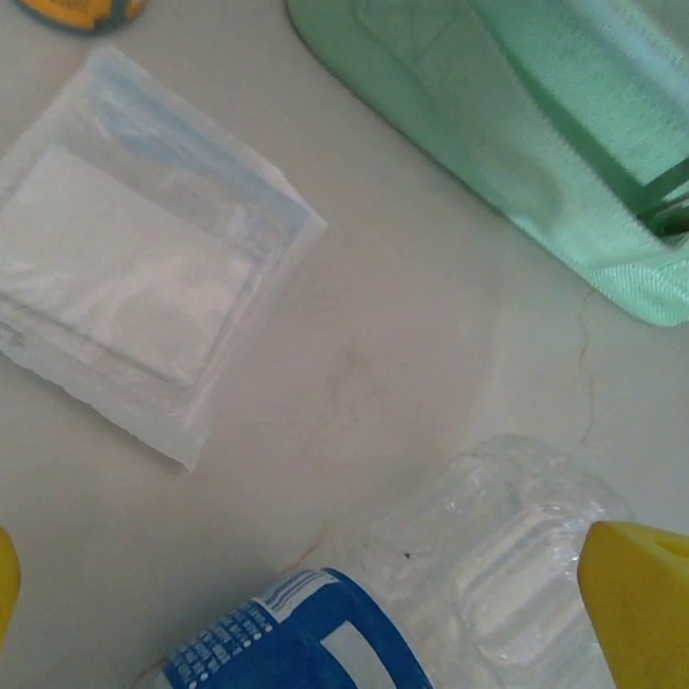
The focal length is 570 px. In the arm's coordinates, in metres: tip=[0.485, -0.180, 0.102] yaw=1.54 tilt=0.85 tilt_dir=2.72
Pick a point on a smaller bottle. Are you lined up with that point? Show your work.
Smaller bottle: at (451, 594)
Where the gripper would land if it went straight down: (187, 545)
Gap right in the image ≈ 0.049 m
Gap up in the image ≈ -0.010 m
Image right, in the arm's axes = (cos(yaw), sin(yaw)) = (cos(1.54), sin(1.54)) = (0.031, 1.000)
Image up, in the arm's axes = (-sin(yaw), cos(yaw)) = (-1.000, 0.031)
Move = gap right × image right + gap up × image up = 0.049 × (0.031, 1.000) + (-0.010) × (-1.000, 0.031) = (0.012, 0.049) m
Goal = tip + move = (0.485, -0.180) + (0.012, 0.049) = (0.497, -0.131) m
Distance to move = √(0.012² + 0.049²) = 0.050 m
Lined up (within 0.02 m)? 0.050 ≥ 0.02, so no
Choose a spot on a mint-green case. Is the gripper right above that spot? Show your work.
Mint-green case: at (592, 115)
Where the gripper would land if it went straight down: (187, 545)
Gap right in the image ≈ 0.113 m
Gap up in the image ≈ 0.134 m
Image right, in the arm's axes = (cos(yaw), sin(yaw)) = (cos(1.54), sin(1.54)) = (0.031, 1.000)
Image up, in the arm's axes = (-sin(yaw), cos(yaw)) = (-1.000, 0.031)
Move = gap right × image right + gap up × image up = 0.113 × (0.031, 1.000) + 0.134 × (-1.000, 0.031) = (-0.130, 0.117) m
Goal = tip + move = (0.485, -0.180) + (-0.130, 0.117) = (0.355, -0.063) m
Distance to move = √((-0.130)² + 0.117²) = 0.175 m
Lined up (within 0.02 m)? 0.175 ≥ 0.02, so no
